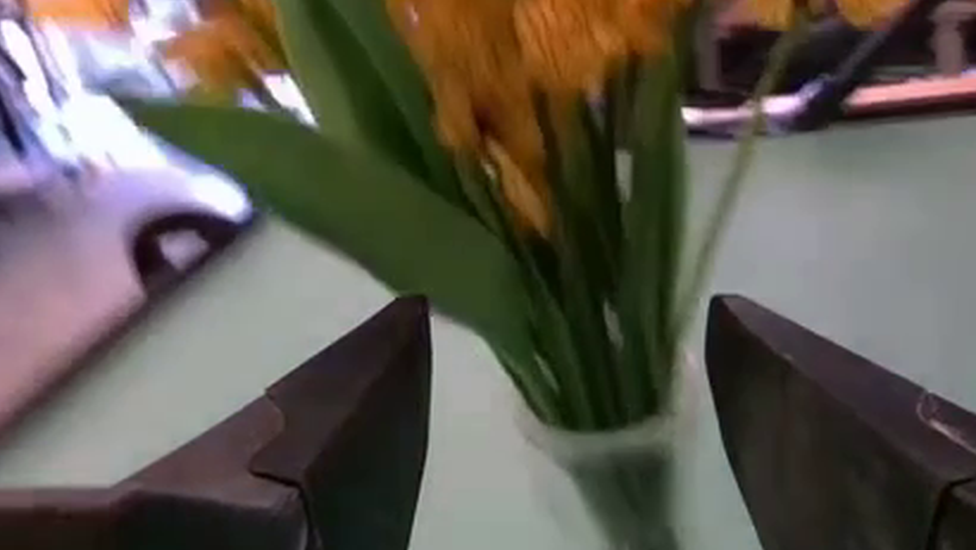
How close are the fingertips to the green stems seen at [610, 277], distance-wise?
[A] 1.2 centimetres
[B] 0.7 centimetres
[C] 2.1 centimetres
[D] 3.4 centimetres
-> D
